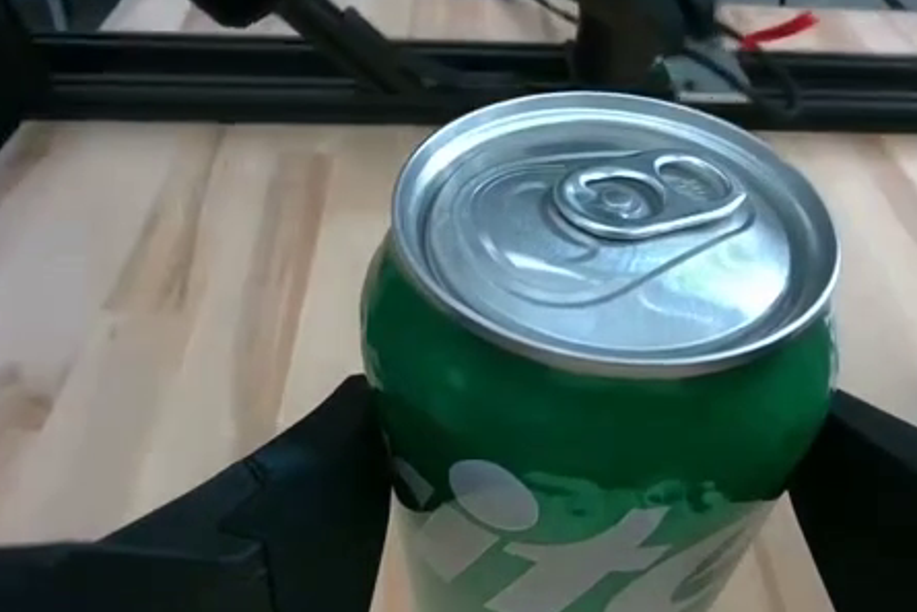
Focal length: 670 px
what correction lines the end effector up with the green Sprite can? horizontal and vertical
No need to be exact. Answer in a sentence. Depth aside, aligning with the green Sprite can needs a move of 0 in left and 1 in up.
